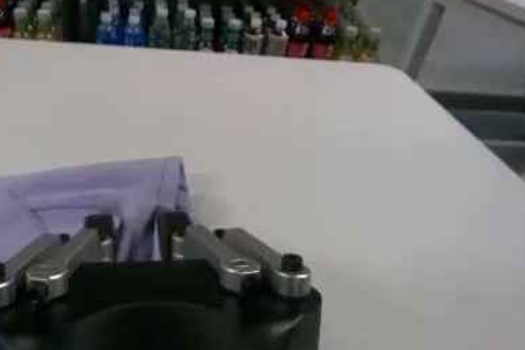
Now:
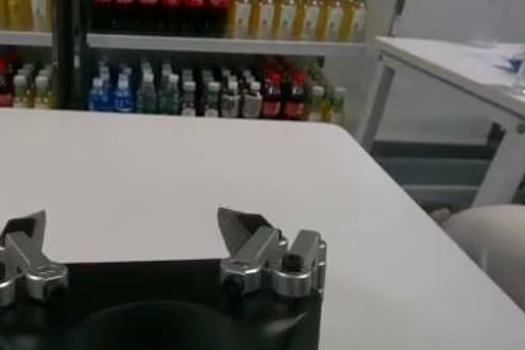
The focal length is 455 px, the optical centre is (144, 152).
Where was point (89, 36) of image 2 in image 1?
out of view
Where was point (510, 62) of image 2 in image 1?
out of view
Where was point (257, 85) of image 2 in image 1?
[283, 23]
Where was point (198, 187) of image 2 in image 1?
[229, 142]
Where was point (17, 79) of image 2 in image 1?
[17, 13]
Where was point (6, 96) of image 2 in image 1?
[5, 30]
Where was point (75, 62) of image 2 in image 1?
out of view
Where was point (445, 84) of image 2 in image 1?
[510, 22]
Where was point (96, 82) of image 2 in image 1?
[104, 17]
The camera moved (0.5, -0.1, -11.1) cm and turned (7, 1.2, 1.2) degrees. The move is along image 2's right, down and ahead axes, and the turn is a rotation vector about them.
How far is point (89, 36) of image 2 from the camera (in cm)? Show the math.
In image 1: out of view, so can't triangulate
Depth by eye ≈ 137.4 cm
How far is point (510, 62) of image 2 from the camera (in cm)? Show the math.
In image 1: out of view, so can't triangulate
Depth by eye ≈ 107.6 cm
